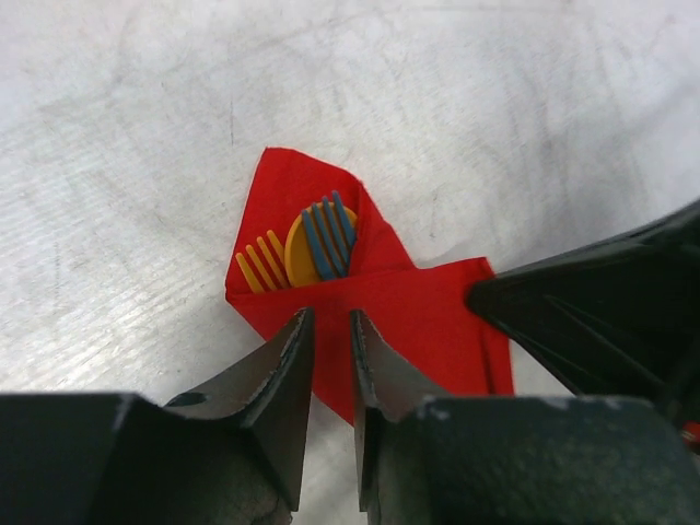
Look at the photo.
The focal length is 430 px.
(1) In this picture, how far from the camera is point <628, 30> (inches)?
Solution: 10.3
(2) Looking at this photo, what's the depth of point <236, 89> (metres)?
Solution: 0.184
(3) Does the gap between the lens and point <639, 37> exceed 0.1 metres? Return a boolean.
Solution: true
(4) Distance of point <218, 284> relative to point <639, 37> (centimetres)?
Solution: 29.1
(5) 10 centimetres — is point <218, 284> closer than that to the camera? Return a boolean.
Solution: false
